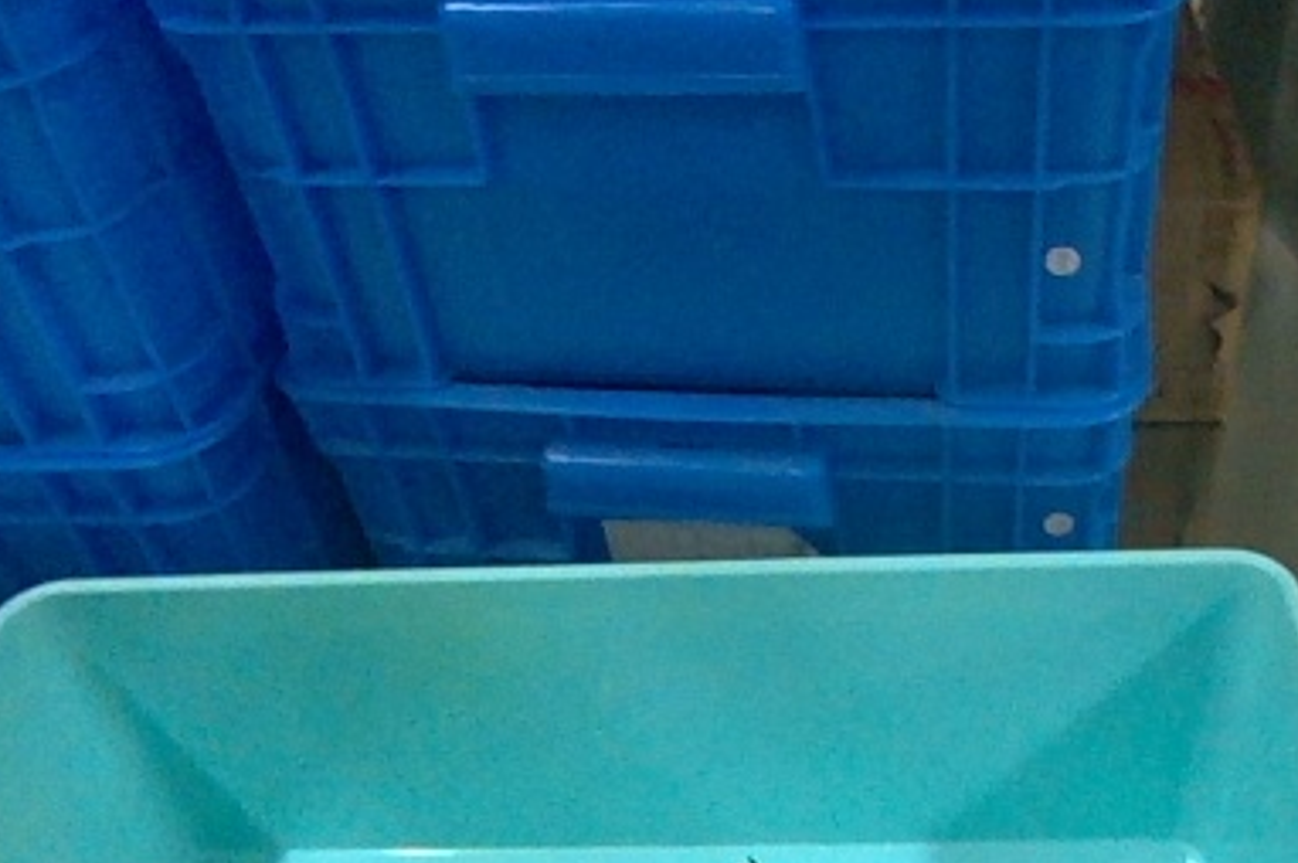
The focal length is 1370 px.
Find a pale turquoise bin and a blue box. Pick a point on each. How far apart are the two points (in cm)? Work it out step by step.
Pale turquoise bin: at (453, 803), depth ≈ 38.2 cm
Blue box: at (813, 147), depth ≈ 41.2 cm
Difference in the image plane ≈ 21.9 cm
Depth difference = 41.2 - 38.2 = 3.0 cm
Straight-line distance = sqrt(difference in the image plane^2 + depth difference^2) = sqrt(21.9^2 + 3.0^2) = 22.1 cm
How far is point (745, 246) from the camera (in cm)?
43.9
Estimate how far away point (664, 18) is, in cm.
37.9
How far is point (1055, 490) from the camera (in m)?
0.486
